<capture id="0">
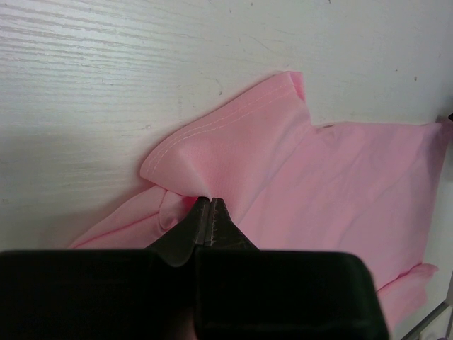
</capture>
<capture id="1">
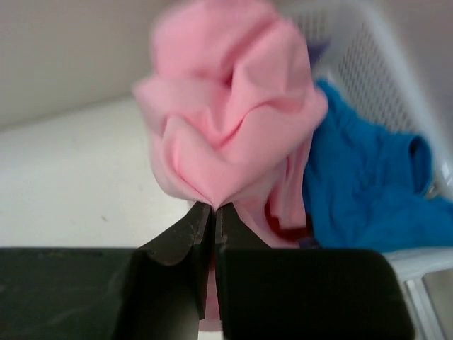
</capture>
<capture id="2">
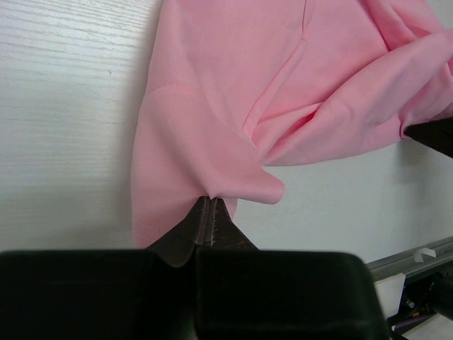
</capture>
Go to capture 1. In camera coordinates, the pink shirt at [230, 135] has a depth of 5.8 in.
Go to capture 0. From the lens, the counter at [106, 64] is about 5.9 in away.
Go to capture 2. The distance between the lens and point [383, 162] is 14.2 in.
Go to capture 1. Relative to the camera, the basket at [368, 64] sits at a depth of 14.6 in.
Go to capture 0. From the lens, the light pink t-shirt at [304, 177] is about 10.3 in away.
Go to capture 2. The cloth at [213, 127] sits 7.9 in from the camera.
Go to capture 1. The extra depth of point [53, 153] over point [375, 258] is 18.3 in.
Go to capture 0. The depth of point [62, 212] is 6.0 in.
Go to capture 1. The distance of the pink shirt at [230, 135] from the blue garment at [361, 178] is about 9.3 in.
